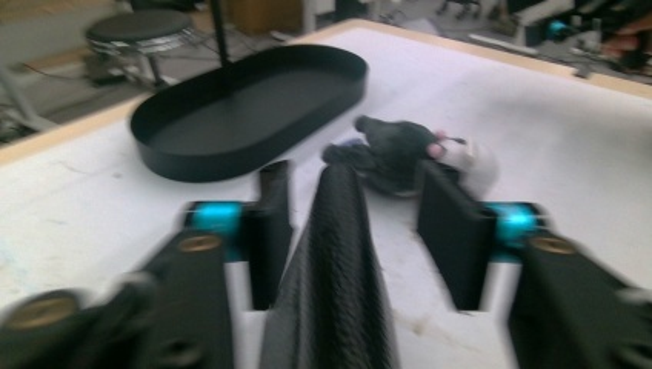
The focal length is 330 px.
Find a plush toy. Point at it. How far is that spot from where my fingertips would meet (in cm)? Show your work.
Where the fingertips would meet: pixel (356, 203), depth ≈ 11.2 cm
Plush toy: pixel (402, 143), depth ≈ 25.1 cm
Ahead = object depth − fingertip depth = 25.1 − 11.2 = 13.9 cm
Right of the fingertips ≈ 4.8 cm
Down from the fingertips ≈ -3.7 cm
Straight-line distance = √(ahead² + right² + down²) = √(13.9² + 4.8² + (-3.7)²) = 15.2 cm
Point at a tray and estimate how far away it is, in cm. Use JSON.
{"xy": [223, 122], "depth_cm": 36.7}
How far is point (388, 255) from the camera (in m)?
0.235
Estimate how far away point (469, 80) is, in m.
0.464
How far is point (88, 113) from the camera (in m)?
1.593
